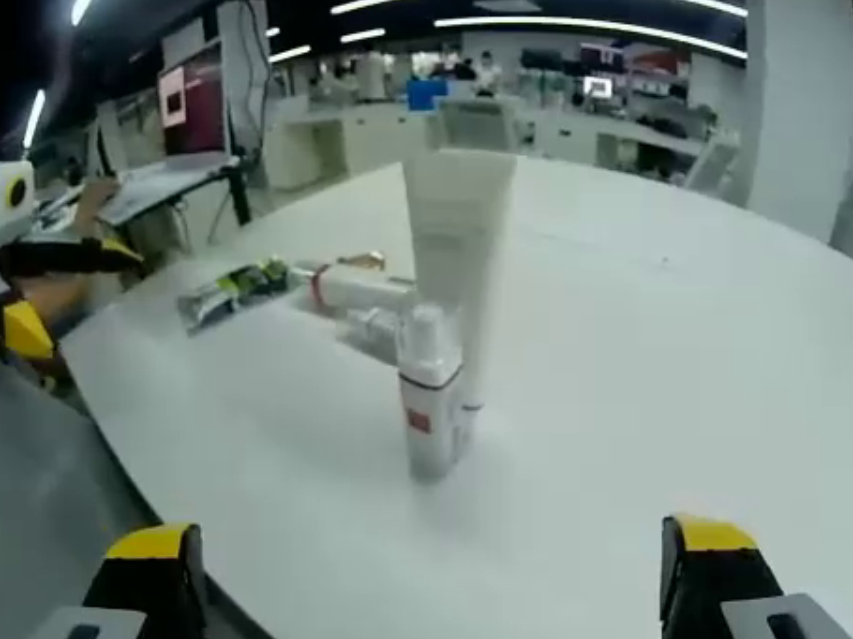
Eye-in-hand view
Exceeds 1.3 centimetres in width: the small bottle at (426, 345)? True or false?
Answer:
true
